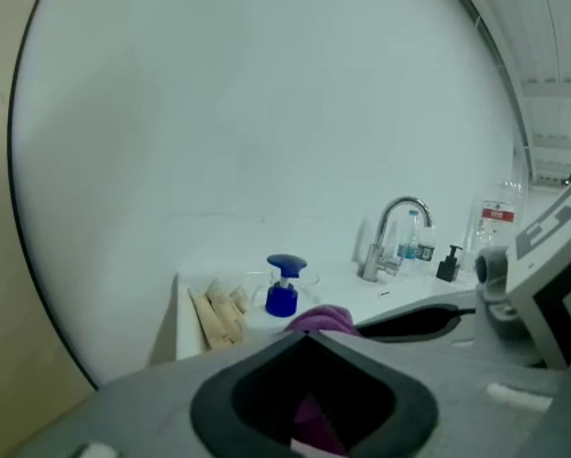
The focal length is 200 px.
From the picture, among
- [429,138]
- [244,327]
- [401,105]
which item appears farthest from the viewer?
[429,138]

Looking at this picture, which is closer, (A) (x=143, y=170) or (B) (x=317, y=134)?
(A) (x=143, y=170)

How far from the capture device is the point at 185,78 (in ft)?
1.051

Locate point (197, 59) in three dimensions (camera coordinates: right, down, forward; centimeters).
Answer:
(-18.2, -33.5, 31.9)

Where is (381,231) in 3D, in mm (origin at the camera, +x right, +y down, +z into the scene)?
(274, 6, 537)

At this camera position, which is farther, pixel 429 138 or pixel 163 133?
pixel 429 138

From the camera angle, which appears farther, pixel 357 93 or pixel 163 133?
pixel 357 93

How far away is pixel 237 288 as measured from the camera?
1.281ft

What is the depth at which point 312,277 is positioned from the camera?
521 mm

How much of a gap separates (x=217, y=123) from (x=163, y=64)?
0.163 metres

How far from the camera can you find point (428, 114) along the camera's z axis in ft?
2.120

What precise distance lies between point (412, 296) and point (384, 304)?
0.133m

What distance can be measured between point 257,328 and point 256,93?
1.430 feet

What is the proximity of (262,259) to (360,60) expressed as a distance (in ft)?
2.051

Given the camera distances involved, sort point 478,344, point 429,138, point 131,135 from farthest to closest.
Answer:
1. point 429,138
2. point 131,135
3. point 478,344

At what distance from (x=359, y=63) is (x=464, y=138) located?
0.893 m

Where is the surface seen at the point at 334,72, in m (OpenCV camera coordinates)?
(0.124, -0.414, 0.445)

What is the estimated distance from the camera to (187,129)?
34.7cm

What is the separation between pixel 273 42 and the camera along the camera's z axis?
0.367 m

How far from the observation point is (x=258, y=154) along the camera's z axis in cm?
41.6

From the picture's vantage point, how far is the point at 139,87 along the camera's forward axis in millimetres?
290

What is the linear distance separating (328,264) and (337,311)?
0.407 m

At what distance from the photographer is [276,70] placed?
387mm
